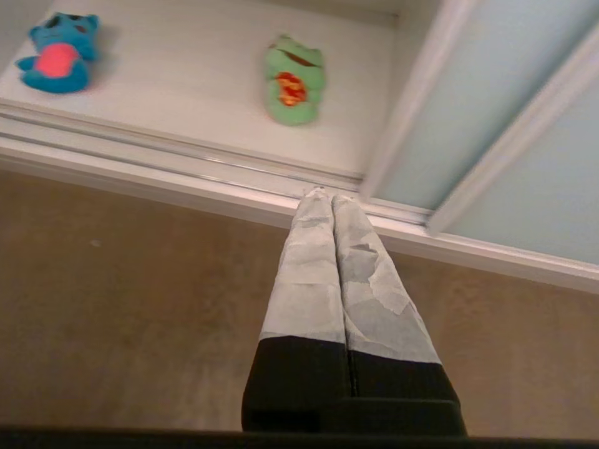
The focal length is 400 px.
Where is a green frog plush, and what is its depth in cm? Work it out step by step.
Location: (294, 61)
Opposite edges: (295, 41), (295, 125)
Span in pixels = 125 − 41 = 84 px
Real span ≈ 16.5 cm
Depth = focal length × real span / span in pixels = 400 × 16.5 / 84 = 78.6 cm
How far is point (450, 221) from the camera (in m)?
0.673
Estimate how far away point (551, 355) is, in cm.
74.3
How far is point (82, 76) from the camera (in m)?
0.738
